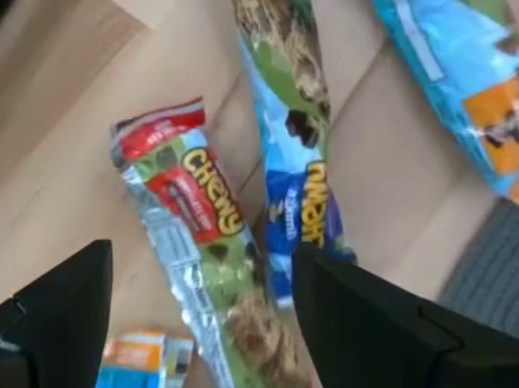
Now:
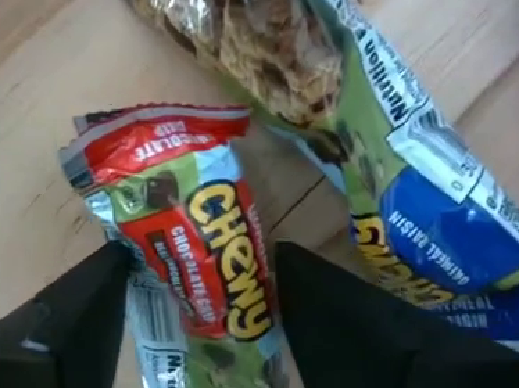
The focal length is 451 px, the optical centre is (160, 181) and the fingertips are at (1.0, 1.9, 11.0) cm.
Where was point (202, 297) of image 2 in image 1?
[201, 215]
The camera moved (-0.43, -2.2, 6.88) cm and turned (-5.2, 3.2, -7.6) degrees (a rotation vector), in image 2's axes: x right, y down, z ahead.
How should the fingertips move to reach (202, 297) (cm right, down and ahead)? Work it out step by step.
In image 1: (201, 215)
Lens distortion: small
With the camera's turn undone = (201, 215) rotated by (5.2, -3.2, 7.6) degrees = (174, 177)
Parallax in y = 177 - 297 = -120 px
Pixels from centre = 177 - 181 = -4 px
Depth = (focal length * move down - pixels from centre * move ahead) / parallax = (451 * (-2.2) - (-4) * 6.88) / (-120) = (-992.2 - (-27.52)) / (-120) = -964.68 / (-120) = 8.0 cm
Right of the camera = (x - centre x) * depth / focal length = (202 - 160) * 8.0 / 451 = 0.7 cm
Down from the camera = (y - centre y) * depth / focal length = (297 - 181) * 8.0 / 451 = 2.1 cm
Offset = (right, down, depth) - fingertips = (0.7, 2.1, 8.0) - (1.0, 1.9, 11.0) = (-0.3, 0.2, -3.0) cm
Between the fingers? maybe
